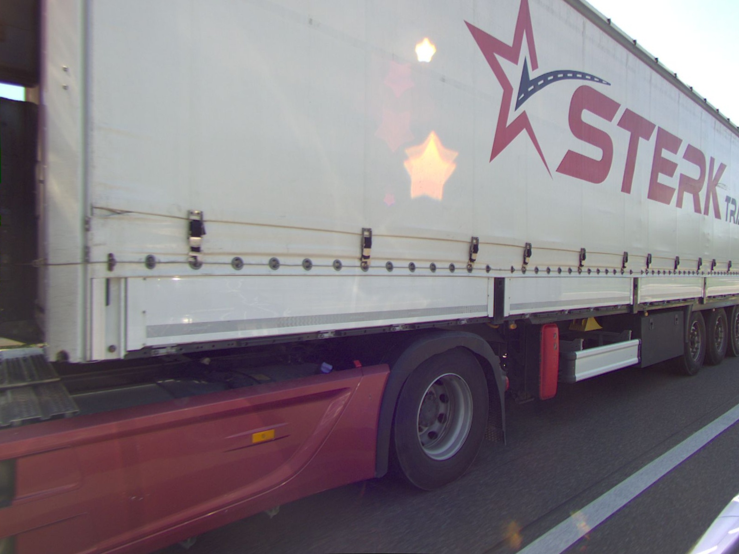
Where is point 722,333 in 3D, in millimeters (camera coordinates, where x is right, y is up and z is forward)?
(5867, -907, 7509)

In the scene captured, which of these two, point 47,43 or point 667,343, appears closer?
point 47,43

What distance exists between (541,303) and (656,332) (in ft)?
9.47

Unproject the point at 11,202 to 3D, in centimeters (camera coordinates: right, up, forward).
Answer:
(-130, 26, 170)

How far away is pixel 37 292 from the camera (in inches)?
68.3

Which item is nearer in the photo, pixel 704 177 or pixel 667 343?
pixel 667 343

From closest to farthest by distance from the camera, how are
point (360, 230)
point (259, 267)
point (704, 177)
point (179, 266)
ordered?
point (179, 266), point (259, 267), point (360, 230), point (704, 177)

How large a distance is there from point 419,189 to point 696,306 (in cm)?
583

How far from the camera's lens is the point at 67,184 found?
5.89 feet

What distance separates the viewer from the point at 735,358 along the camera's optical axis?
8.03 metres

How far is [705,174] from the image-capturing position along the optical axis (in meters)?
6.55

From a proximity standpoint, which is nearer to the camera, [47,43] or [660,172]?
[47,43]

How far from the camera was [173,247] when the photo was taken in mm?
2085

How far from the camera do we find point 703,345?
7.04 meters

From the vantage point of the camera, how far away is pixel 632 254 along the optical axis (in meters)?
5.09

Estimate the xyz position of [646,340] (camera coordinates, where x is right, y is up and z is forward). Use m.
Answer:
(3.37, -0.75, 5.51)

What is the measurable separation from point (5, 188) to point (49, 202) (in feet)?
0.44

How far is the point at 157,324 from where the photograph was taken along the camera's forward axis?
2.01 m

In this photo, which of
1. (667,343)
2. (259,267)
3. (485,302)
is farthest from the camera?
(667,343)

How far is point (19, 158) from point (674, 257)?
6765 mm

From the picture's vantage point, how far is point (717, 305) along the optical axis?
7.34 metres

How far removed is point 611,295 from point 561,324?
70cm

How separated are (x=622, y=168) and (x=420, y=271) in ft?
10.5
